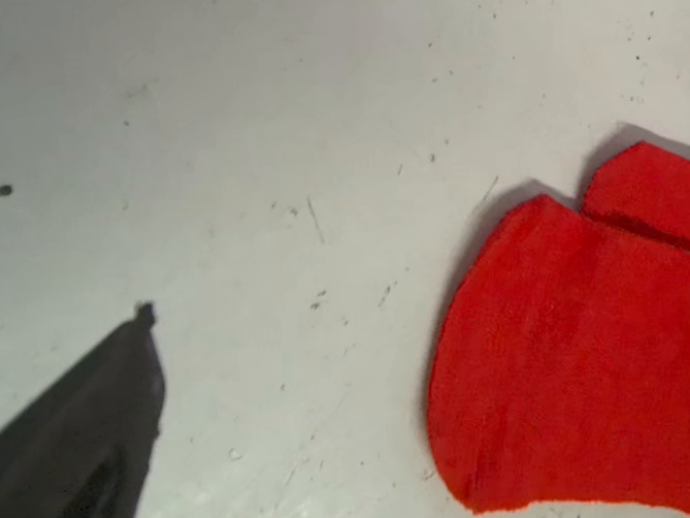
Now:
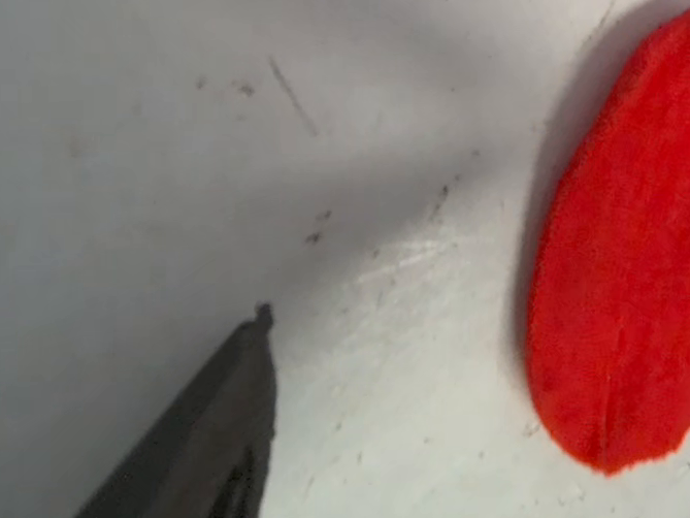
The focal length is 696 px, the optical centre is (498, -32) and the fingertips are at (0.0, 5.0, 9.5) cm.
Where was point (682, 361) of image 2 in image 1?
[527, 436]
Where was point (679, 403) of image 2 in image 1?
[525, 468]
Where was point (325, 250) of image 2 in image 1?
[319, 315]
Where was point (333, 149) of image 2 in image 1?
[331, 252]
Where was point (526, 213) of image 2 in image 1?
[434, 314]
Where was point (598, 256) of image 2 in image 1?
[475, 350]
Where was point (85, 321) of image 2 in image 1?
[197, 332]
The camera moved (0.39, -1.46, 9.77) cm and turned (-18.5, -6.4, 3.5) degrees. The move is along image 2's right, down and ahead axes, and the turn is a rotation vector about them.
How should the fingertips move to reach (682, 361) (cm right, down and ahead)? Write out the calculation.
Same point in image 1: (527, 436)
Lens distortion: small
Corrected for the turn = (527, 436) rotated by (18.5, 6.4, -3.5) degrees = (615, 159)
Parallax in y = 159 - 361 = -202 px
Pixels from centre = 159 - (-32) = 191 px
Depth = (focal length * move down - pixels from centre * move ahead) / parallax = (696 * (-1.46) - 191 * 9.77) / (-202) = (-1016.16 - 1866.07) / (-202) = -2882.23 / (-202) = 14.3 cm
Right of the camera ~ 3.8 cm
Down from the camera ~ 7.6 cm
Offset = (right, down, depth) - fingertips = (3.8, 7.6, 14.3) - (0.0, 5.0, 9.5) = (3.8, 2.6, 4.8) cm
Between the fingers? no
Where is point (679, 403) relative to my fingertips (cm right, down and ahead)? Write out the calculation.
Same point in image 1: (525, 468)
Lens distortion: small
Corrected for the turn = (525, 468) rotated by (18.5, 6.4, -3.5) degrees = (614, 183)
Parallax in y = 183 - 403 = -220 px
Pixels from centre = 183 - (-32) = 215 px
Depth = (focal length * move down - pixels from centre * move ahead) / parallax = (696 * (-1.46) - 215 * 9.77) / (-220) = (-1016.16 - 2100.55) / (-220) = -3116.71 / (-220) = 14.2 cm
Right of the camera ~ 3.7 cm
Down from the camera ~ 8.3 cm
Offset = (right, down, depth) - fingertips = (3.7, 8.3, 14.2) - (0.0, 5.0, 9.5) = (3.7, 3.3, 4.7) cm
Between the fingers? no
